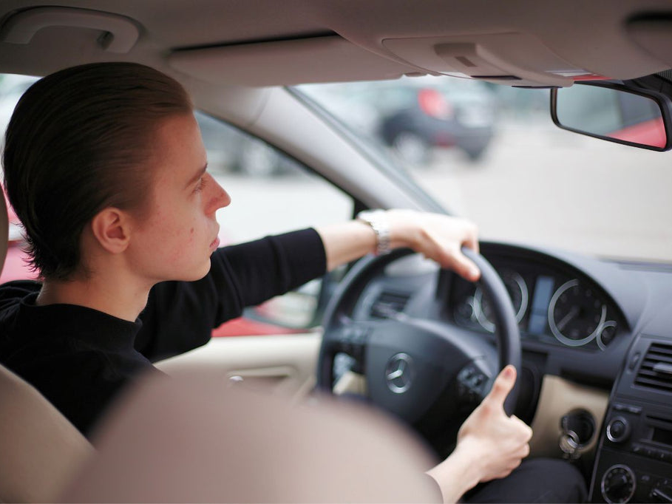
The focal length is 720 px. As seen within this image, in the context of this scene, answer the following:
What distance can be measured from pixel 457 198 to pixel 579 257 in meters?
6.41

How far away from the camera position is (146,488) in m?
0.62

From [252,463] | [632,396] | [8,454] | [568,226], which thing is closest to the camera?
[252,463]

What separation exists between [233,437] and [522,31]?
85 centimetres

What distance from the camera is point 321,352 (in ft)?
7.71

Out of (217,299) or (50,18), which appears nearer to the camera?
(50,18)

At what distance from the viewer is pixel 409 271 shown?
104 inches

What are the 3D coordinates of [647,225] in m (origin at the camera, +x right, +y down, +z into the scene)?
(2.59, -0.22, 6.00)

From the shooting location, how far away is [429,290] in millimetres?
2496

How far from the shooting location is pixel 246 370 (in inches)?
114

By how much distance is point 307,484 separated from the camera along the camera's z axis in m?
0.60

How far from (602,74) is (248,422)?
3.23 feet

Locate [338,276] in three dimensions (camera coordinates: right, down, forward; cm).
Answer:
(1, 11, 319)

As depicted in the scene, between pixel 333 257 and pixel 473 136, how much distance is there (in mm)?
8118

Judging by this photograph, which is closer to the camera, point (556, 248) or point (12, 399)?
point (12, 399)

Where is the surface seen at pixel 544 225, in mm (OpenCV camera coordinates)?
(2070, -261, 7154)

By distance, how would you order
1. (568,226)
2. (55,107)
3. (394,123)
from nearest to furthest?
1. (55,107)
2. (568,226)
3. (394,123)

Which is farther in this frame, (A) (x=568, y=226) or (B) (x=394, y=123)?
(B) (x=394, y=123)

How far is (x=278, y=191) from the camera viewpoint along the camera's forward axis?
823 centimetres

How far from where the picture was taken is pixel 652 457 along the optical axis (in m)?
1.85

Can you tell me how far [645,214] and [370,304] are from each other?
4.79 meters

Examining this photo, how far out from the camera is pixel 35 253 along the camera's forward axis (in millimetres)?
1455

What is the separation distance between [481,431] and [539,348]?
0.60 metres
